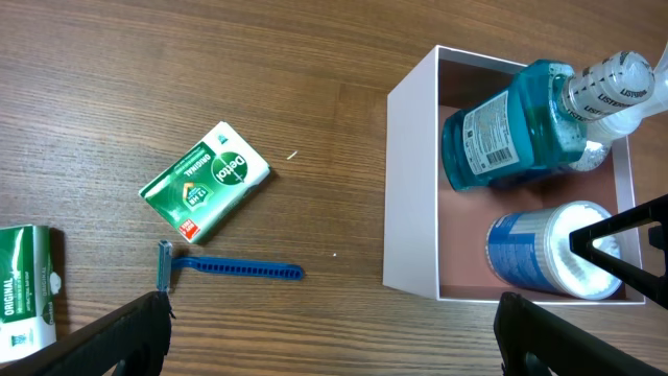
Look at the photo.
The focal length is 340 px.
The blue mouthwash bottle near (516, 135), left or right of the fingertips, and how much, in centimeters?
13.6 centimeters right or so.

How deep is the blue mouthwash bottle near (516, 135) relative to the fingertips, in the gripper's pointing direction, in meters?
Approximately 0.172 meters.

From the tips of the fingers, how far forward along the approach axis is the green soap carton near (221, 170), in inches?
About 6.9 inches, forward only.

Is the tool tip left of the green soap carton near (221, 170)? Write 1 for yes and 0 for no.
0

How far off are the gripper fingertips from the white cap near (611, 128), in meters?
I'd put it at 0.253 meters.

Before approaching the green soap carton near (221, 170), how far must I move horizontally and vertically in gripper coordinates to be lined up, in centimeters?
The gripper should go 8.8 centimeters left and 3.2 centimeters down.

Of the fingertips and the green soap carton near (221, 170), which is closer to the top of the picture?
The green soap carton near (221, 170) is nearer the top of the picture than the fingertips.

